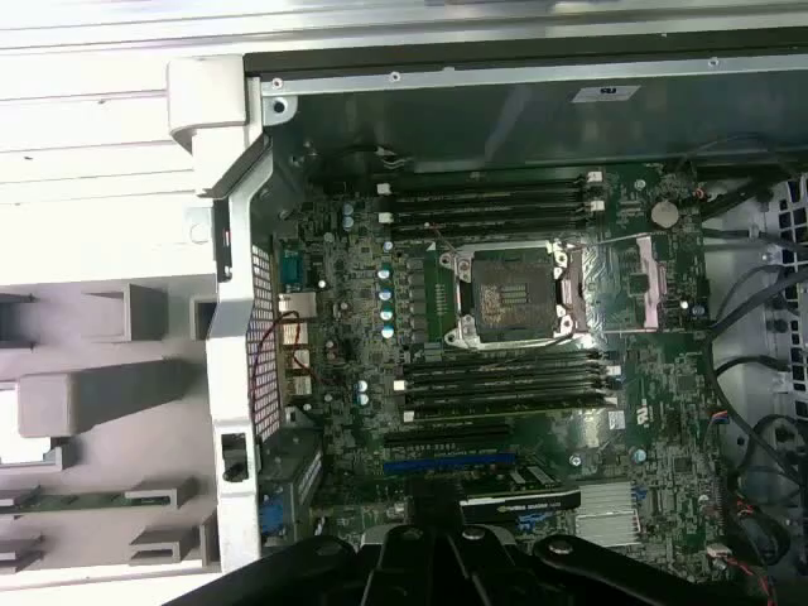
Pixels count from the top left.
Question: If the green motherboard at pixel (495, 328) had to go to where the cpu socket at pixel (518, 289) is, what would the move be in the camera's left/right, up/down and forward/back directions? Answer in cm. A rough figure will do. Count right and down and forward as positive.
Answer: (2, -3, 0)

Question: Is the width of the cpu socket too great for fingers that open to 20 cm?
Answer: no

